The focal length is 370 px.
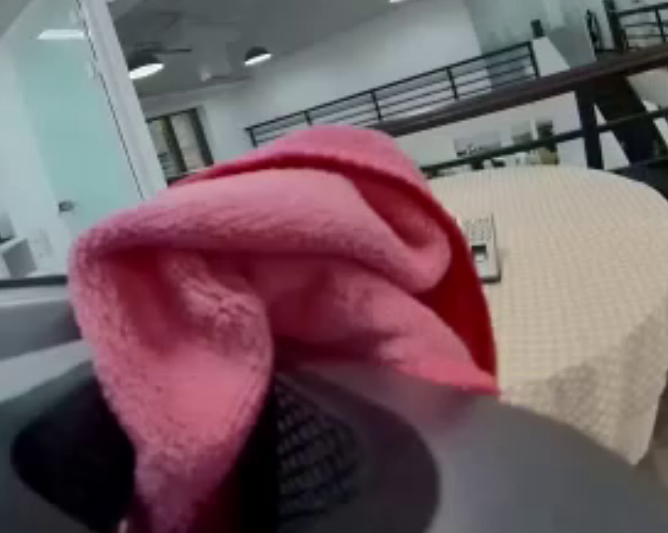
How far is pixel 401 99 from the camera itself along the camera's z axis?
707.1cm

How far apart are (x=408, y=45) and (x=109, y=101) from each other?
6.45 meters

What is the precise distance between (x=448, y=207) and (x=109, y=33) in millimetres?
2085

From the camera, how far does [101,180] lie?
2.00m

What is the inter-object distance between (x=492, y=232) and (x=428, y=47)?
279.32 inches

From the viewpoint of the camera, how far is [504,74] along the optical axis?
21.539 feet

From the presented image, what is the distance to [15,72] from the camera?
1274 millimetres

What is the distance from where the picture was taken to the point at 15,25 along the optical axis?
117.5 centimetres

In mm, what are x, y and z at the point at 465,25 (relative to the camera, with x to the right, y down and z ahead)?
(2755, -4187, 6205)

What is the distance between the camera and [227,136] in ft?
26.18

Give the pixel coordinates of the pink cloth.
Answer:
[256,298]

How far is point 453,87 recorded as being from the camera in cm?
655.6

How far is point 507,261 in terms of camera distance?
2.855 ft

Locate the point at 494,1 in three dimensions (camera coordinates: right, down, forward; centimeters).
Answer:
(338.0, -454.3, 596.9)
